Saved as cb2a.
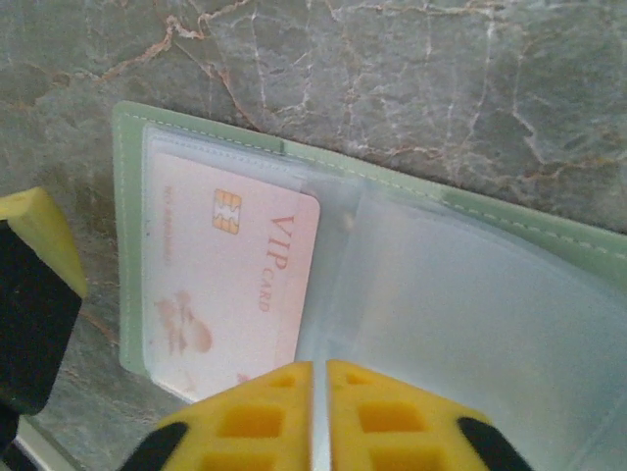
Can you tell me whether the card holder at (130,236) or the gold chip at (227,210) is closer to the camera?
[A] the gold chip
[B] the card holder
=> A
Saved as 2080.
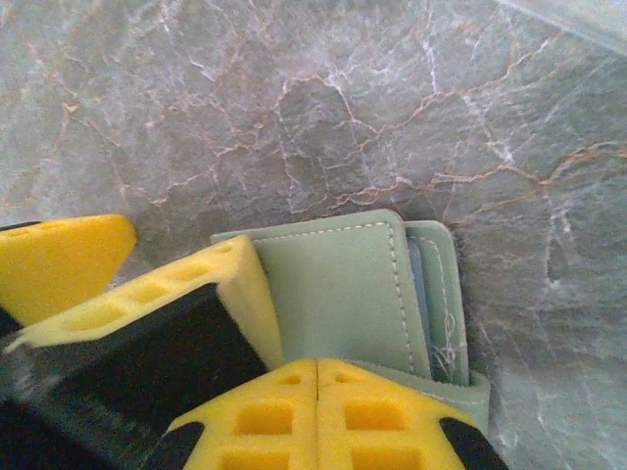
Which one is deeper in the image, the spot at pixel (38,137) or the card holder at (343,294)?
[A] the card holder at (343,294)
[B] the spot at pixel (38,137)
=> B
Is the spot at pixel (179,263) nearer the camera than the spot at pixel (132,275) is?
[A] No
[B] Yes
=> B
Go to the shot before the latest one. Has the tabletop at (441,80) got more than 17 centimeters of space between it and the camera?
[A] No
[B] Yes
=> A
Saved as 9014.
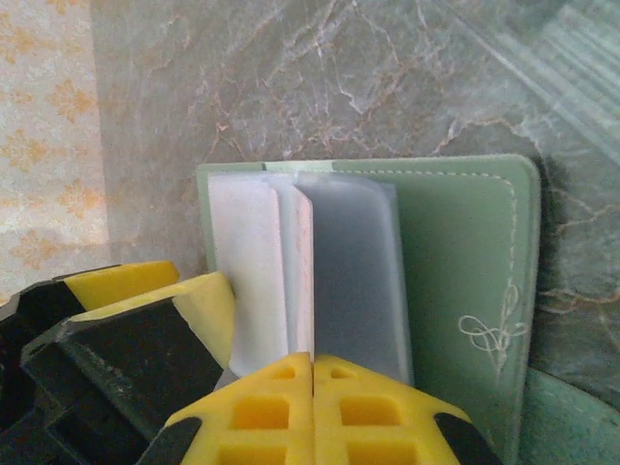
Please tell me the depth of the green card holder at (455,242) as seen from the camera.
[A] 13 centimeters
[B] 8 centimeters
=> B
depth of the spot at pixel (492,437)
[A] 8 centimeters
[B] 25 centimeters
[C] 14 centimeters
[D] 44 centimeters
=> A
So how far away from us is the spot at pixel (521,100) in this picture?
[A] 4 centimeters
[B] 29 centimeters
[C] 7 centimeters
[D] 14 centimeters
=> C
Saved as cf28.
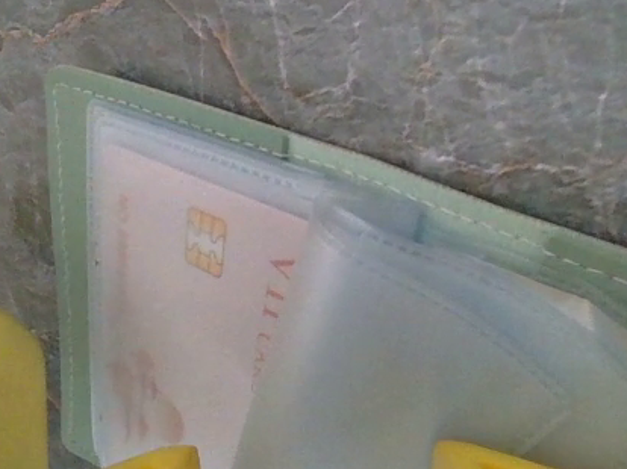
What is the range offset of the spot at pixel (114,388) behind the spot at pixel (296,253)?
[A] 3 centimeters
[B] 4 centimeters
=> B
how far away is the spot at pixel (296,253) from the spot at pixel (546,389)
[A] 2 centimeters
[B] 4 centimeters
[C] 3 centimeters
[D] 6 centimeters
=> B
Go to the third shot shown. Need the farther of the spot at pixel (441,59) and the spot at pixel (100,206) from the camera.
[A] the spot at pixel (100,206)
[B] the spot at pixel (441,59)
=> A
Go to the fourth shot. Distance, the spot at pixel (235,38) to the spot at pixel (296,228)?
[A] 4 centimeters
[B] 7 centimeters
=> A
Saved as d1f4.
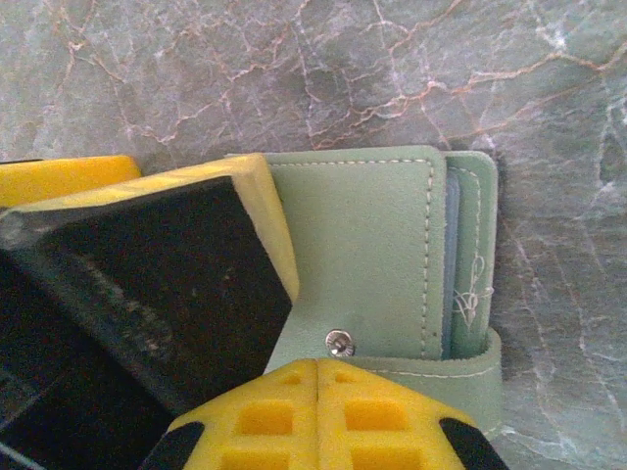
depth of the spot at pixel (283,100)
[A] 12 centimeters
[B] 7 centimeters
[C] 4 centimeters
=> A
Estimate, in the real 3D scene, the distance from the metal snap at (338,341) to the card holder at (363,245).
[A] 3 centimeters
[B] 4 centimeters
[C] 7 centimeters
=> A
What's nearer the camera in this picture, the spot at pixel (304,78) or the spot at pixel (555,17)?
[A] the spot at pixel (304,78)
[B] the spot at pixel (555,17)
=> B
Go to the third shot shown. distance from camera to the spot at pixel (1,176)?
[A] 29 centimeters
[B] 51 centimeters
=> B
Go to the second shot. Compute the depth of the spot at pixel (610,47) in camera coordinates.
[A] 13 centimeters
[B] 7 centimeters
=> B
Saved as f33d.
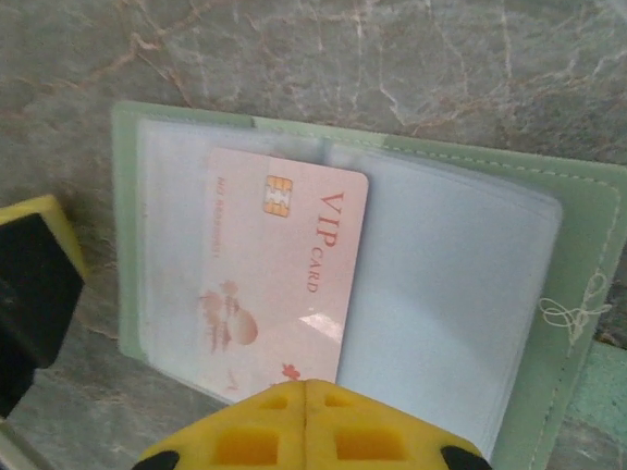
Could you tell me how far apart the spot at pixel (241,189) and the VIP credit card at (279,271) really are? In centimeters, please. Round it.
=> 3 centimeters
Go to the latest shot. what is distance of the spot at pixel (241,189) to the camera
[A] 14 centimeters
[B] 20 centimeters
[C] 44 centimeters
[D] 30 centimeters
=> A
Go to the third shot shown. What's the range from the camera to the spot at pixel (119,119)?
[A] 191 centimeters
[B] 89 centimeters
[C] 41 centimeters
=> C
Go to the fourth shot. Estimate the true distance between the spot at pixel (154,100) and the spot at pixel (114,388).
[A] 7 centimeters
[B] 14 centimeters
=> A
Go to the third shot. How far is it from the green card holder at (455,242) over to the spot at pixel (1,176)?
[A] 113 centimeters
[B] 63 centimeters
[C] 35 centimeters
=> B
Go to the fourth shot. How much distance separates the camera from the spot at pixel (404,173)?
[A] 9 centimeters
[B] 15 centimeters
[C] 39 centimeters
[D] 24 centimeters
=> A
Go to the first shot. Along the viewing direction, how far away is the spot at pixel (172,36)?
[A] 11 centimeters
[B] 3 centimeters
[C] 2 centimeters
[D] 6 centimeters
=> A
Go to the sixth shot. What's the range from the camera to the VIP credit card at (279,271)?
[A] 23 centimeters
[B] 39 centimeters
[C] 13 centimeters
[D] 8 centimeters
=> C
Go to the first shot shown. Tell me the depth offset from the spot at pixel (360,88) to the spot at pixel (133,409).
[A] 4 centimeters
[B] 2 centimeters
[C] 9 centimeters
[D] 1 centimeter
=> C
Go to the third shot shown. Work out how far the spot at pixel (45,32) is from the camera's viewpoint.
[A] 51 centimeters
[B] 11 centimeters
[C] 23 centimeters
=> A
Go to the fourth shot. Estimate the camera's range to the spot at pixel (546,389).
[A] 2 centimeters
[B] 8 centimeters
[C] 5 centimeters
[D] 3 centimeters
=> B
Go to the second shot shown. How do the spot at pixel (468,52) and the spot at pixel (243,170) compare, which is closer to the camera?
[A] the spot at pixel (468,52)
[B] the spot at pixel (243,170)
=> A
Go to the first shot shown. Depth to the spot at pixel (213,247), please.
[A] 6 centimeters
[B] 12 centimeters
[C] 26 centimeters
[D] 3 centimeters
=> B
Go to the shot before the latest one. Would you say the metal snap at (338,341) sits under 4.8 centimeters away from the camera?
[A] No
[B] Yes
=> A
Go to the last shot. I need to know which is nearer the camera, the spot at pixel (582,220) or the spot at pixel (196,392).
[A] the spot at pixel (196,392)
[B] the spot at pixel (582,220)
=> B
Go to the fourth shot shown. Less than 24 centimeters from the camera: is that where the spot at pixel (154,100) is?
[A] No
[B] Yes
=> B
